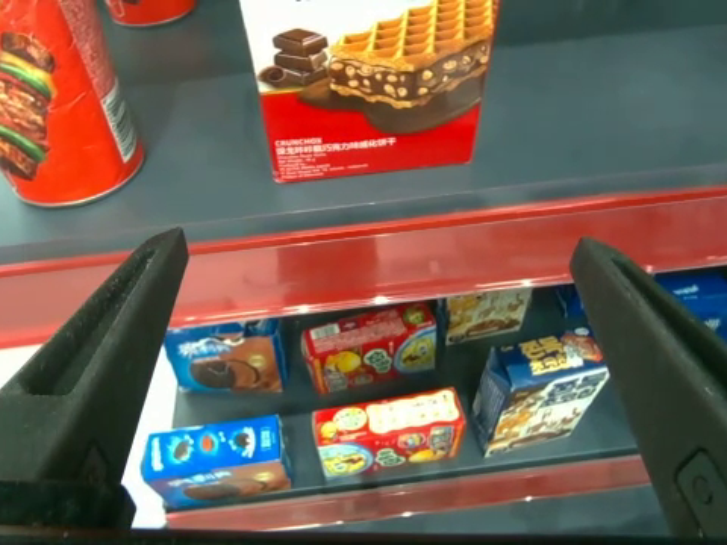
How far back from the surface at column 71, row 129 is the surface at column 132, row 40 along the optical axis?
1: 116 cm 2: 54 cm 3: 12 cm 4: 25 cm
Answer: 3: 12 cm
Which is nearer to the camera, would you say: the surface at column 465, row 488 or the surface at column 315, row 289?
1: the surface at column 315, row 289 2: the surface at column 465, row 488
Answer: 1: the surface at column 315, row 289
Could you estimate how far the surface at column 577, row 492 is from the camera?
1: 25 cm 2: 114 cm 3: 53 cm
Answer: 3: 53 cm
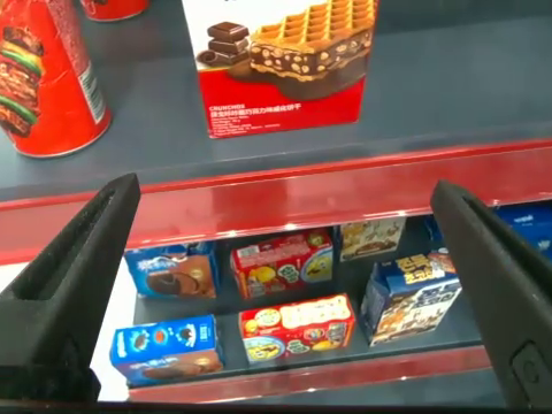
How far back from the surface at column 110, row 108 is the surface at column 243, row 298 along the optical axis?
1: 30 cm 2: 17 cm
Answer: 1: 30 cm
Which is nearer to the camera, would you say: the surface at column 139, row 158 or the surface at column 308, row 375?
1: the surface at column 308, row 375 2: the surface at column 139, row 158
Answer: 2: the surface at column 139, row 158
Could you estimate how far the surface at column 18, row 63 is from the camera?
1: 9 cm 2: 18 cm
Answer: 2: 18 cm
